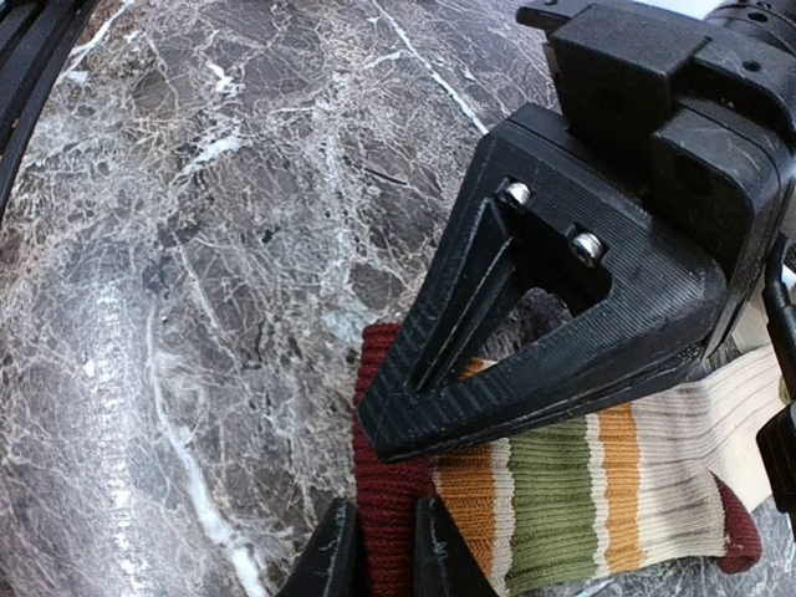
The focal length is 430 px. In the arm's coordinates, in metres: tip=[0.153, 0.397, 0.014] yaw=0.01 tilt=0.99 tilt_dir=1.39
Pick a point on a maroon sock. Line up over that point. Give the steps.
Maroon sock: pixel (391, 490)
Spot straight below the gripper: (378, 515)
Offset right in the picture ≈ -0.002 m
Offset up in the picture ≈ 0.005 m
Picture right, in the arm's axes = (cos(yaw), sin(yaw)) = (cos(0.01), sin(0.01)) = (1.000, 0.010)
Picture up, in the arm's axes = (-sin(yaw), cos(yaw)) = (-0.010, 1.000)
Move = offset right * picture right + offset up * picture up = -0.002 * (1.000, 0.010) + 0.005 * (-0.010, 1.000) = (-0.002, 0.005) m
New position = tip + move = (0.153, 0.397) + (-0.002, 0.005) = (0.151, 0.402) m
Length of the move = sqrt((-0.002)^2 + 0.005^2) = 0.005 m
Already lined up (within 0.02 m)? 0.005 < 0.02, so yes
